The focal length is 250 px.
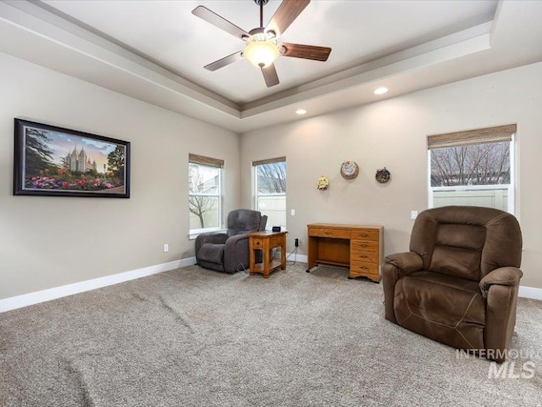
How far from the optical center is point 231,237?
13.6 feet

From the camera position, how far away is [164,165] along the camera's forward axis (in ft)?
14.1

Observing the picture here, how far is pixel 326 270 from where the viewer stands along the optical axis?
168 inches

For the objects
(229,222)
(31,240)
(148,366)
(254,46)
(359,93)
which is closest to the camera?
(148,366)

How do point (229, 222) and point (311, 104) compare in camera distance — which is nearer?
point (311, 104)

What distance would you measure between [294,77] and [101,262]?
3962mm

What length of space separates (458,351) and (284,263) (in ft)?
8.84

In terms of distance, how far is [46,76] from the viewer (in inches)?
117

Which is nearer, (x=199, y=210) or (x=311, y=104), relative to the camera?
(x=311, y=104)

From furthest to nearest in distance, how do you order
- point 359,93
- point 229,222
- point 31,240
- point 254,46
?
point 229,222 → point 359,93 → point 31,240 → point 254,46

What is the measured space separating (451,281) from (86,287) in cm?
426

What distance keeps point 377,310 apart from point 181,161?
154 inches

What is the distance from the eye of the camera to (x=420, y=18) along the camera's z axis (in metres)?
2.61

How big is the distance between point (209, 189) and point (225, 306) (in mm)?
2967

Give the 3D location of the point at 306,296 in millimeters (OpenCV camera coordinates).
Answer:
(433, 1159, 3064)

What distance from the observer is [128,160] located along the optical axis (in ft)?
12.3

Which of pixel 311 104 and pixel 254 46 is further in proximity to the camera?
pixel 311 104

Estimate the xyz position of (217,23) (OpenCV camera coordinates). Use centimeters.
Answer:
(-46, -154, 211)

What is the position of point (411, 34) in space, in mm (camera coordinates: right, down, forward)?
(1618, -1954, 2874)

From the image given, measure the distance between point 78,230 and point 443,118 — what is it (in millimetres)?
5237

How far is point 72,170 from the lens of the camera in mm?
3163

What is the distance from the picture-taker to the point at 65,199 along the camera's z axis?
10.3ft

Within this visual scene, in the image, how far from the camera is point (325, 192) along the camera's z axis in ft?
15.0
